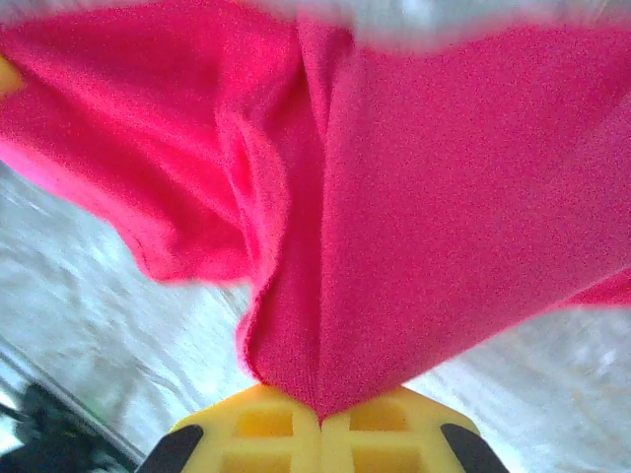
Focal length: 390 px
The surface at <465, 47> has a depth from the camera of 25.2 centimetres.
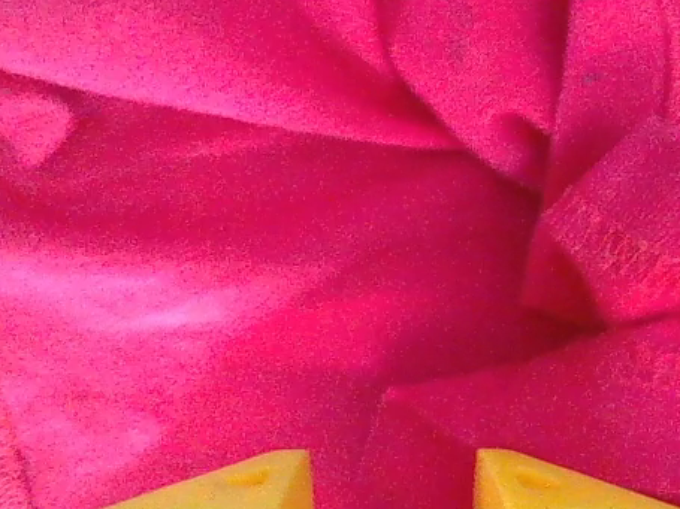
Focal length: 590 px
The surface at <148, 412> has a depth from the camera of 13.2 centimetres.
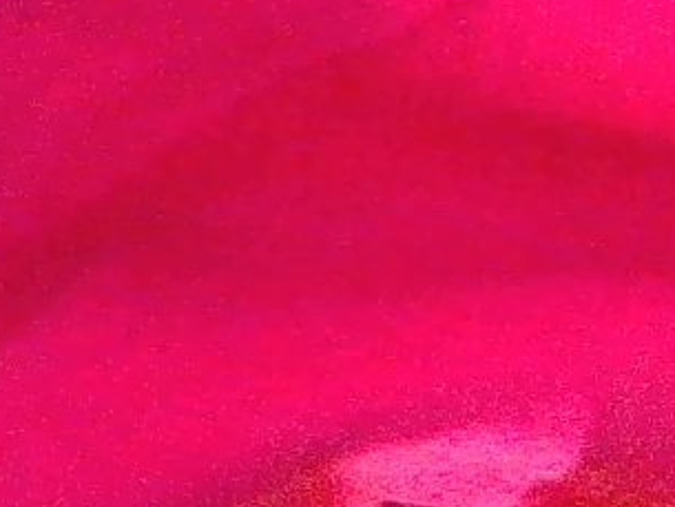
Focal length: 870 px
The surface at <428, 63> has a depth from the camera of 8.7 centimetres.
